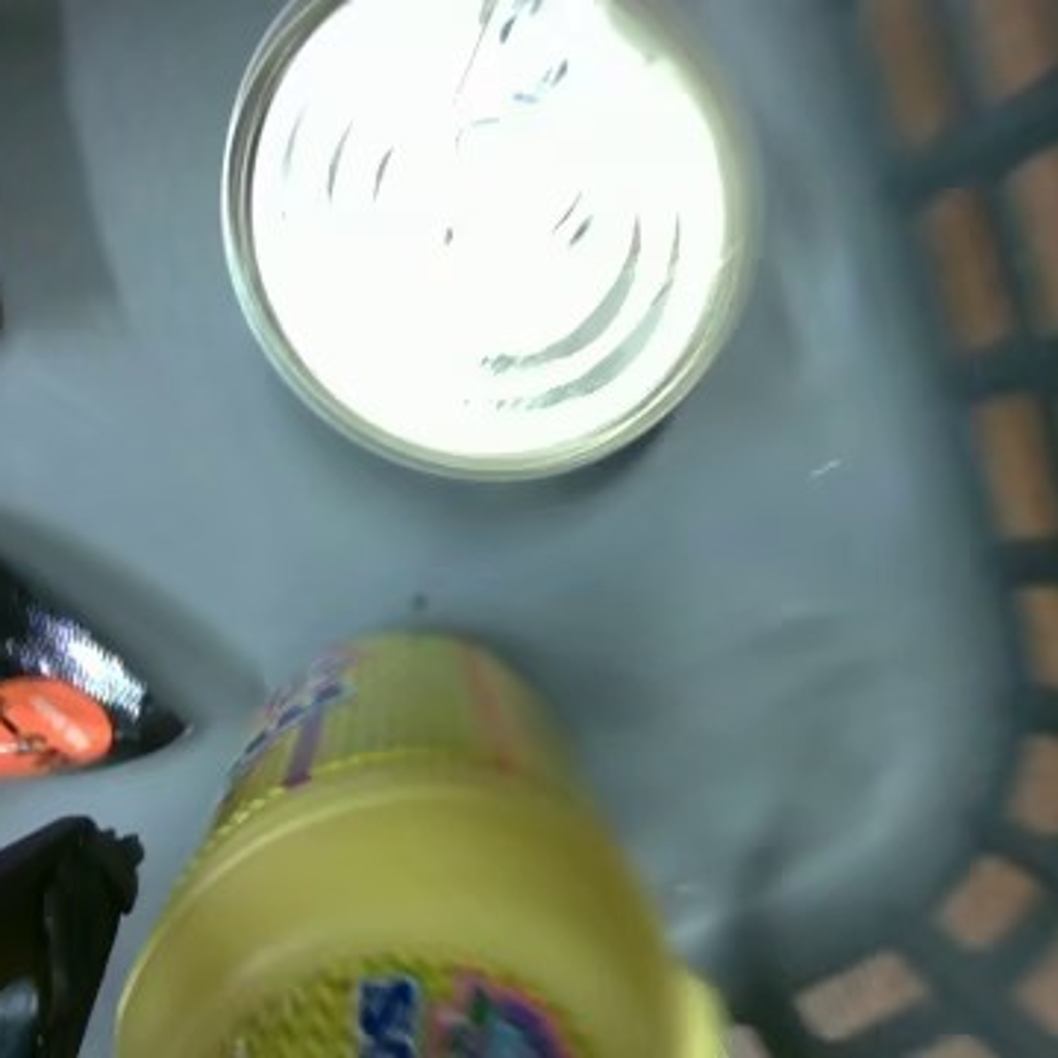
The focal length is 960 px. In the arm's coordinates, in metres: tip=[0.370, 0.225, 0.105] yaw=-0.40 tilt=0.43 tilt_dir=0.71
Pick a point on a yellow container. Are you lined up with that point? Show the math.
Yellow container: pixel (407, 915)
Going straight down, the gripper lands at: (585, 868)
Offset right in the image ≈ -0.017 m
Offset up in the image ≈ 0.002 m
Image right, in the arm's axes = (cos(yaw), sin(yaw)) = (cos(-0.40), sin(-0.40)) = (0.921, -0.389)
Image up, in the arm's axes = (-sin(yaw), cos(yaw)) = (0.389, 0.921)
Move = offset right × image right + offset up × image up = -0.017 × (0.921, -0.389) + 0.002 × (0.389, 0.921) = (-0.015, 0.008) m
New position = tip + move = (0.370, 0.225) + (-0.015, 0.008) = (0.355, 0.233) m
Distance to move = √((-0.015)² + 0.008²) = 0.017 m
Lined up (within 0.02 m)? 0.017 < 0.02, so yes
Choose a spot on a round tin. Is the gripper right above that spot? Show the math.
Round tin: pixel (486, 186)
Going straight down, the gripper lands at: (585, 868)
Offset right in the image ≈ -0.006 m
Offset up in the image ≈ 0.078 m
Image right, in the arm's axes = (cos(yaw), sin(yaw)) = (cos(-0.40), sin(-0.40)) = (0.921, -0.389)
Image up, in the arm's axes = (-sin(yaw), cos(yaw)) = (0.389, 0.921)
Move = offset right × image right + offset up × image up = -0.006 × (0.921, -0.389) + 0.078 × (0.389, 0.921) = (0.025, 0.074) m
New position = tip + move = (0.370, 0.225) + (0.025, 0.074) = (0.395, 0.299) m
Distance to move = √(0.025² + 0.074²) = 0.078 m
Lined up (within 0.02 m)? 0.078 ≥ 0.02, so no
